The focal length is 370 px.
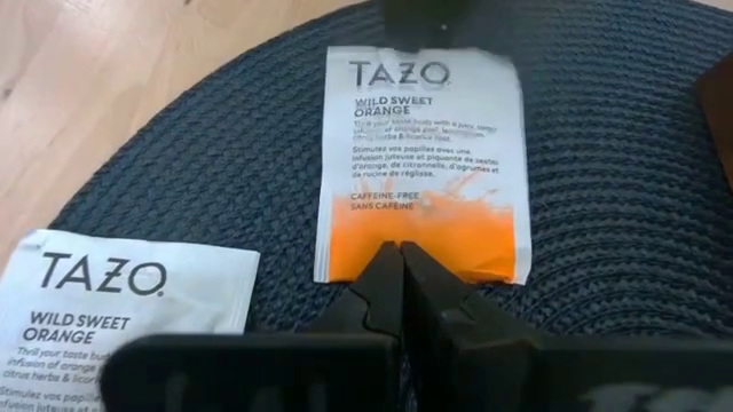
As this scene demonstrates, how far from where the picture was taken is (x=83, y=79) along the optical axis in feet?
0.455

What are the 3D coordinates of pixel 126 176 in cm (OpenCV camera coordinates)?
(-7.7, -0.9, 12.0)

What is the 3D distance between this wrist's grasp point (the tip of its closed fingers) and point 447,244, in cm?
1.5

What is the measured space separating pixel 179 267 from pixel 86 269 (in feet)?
0.083

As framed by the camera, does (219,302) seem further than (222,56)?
No

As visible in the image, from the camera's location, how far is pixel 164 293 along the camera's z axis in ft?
0.342

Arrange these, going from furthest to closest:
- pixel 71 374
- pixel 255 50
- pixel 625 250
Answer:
1. pixel 255 50
2. pixel 625 250
3. pixel 71 374

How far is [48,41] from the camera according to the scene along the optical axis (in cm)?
14.5

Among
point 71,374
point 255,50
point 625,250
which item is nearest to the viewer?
point 71,374

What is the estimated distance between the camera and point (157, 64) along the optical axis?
14.3 centimetres

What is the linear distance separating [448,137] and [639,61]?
0.096 meters

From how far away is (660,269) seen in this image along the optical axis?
116mm

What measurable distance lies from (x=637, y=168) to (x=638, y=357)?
0.398 ft

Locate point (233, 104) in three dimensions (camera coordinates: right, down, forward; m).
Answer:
(-0.047, -0.035, 0.133)

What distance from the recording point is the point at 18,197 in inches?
4.69

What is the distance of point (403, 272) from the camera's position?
89 mm

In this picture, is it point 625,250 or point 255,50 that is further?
point 255,50

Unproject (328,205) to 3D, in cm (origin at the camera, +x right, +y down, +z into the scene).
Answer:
(-1.2, 0.0, 11.7)

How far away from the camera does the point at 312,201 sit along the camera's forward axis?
11.9 cm

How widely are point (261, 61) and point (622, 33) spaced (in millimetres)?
149

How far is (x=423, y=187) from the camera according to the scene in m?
0.115

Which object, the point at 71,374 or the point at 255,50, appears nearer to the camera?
the point at 71,374

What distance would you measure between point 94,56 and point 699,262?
0.226 m

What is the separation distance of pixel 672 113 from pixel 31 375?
221 millimetres

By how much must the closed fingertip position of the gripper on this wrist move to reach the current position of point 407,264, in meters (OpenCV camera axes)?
(0.000, -0.004, -0.018)

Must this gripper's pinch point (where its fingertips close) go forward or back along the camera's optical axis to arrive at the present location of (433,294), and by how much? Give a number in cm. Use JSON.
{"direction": "back", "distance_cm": 3.4}

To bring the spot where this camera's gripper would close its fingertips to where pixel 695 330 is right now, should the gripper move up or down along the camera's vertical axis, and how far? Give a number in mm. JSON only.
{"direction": "down", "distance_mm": 19}
